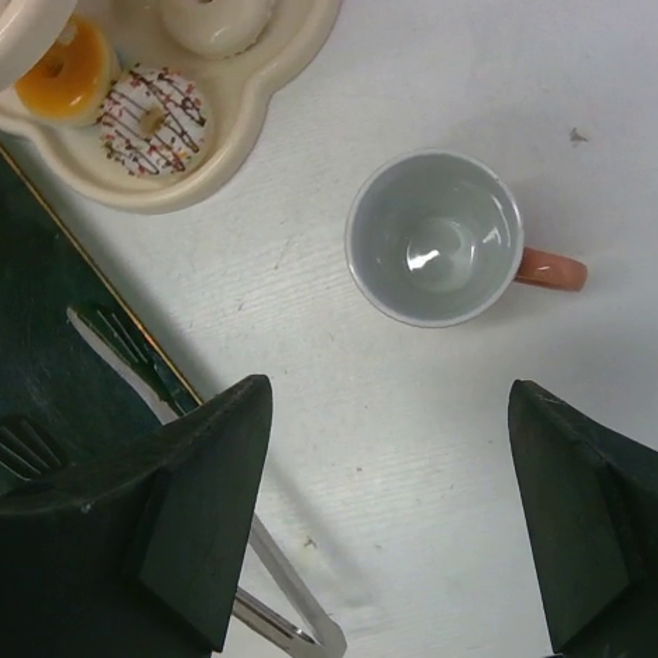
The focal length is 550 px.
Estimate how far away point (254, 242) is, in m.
0.36
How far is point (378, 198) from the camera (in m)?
0.27
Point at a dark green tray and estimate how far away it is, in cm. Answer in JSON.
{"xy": [24, 362], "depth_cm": 38.0}
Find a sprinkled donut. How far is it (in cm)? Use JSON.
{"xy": [155, 111], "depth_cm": 33.4}
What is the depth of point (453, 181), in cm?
27.3
